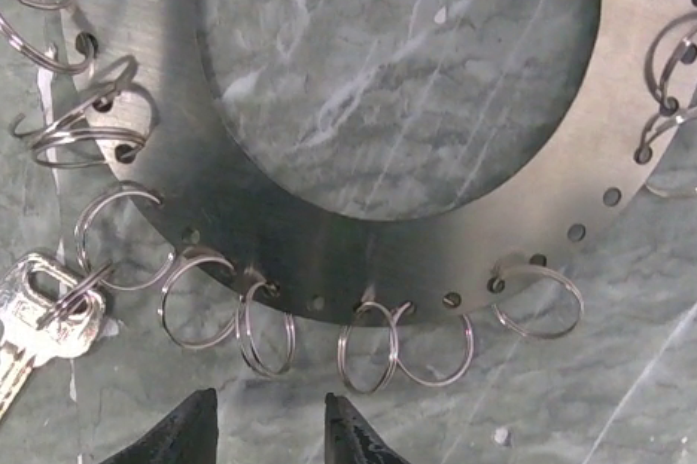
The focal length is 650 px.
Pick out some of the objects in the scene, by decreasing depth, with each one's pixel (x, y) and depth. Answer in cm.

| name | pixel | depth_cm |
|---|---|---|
| metal key ring | [250, 354] | 16.4 |
| metal key ring | [72, 299] | 15.3 |
| metal key ring | [136, 140] | 14.1 |
| metal key ring | [96, 94] | 13.6 |

